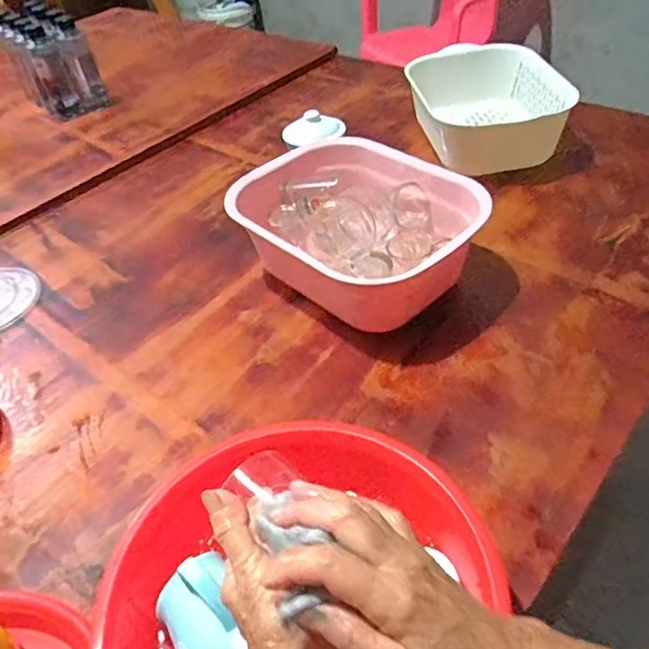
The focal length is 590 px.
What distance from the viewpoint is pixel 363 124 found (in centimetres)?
104.4

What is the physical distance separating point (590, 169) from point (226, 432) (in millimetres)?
667

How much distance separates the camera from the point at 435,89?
992 millimetres

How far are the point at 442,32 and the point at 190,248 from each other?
1144 millimetres

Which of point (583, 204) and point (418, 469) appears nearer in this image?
point (418, 469)

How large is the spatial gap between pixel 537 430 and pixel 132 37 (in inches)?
57.14

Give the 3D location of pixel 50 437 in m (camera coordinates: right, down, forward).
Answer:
(-0.295, 0.122, 0.633)

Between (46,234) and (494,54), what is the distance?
77.8cm

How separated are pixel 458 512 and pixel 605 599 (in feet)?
3.438

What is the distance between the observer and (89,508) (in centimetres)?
56.5

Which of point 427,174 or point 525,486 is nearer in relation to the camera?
point 525,486

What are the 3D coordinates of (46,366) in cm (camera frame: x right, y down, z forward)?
(-33.1, 5.0, 70.1)

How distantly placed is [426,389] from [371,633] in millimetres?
352

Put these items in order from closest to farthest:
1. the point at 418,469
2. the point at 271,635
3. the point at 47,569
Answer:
the point at 271,635, the point at 418,469, the point at 47,569

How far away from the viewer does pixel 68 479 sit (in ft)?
1.947

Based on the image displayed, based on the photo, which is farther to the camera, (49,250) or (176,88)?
(176,88)

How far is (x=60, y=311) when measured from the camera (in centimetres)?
78.3

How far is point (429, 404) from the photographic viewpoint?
612mm

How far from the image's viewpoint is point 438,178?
711mm

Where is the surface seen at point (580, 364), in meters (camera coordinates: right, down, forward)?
(0.275, 0.043, 0.632)

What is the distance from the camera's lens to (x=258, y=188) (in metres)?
0.743

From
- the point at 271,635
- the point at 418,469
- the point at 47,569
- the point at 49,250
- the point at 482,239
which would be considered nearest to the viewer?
the point at 271,635

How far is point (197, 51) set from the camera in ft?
4.629
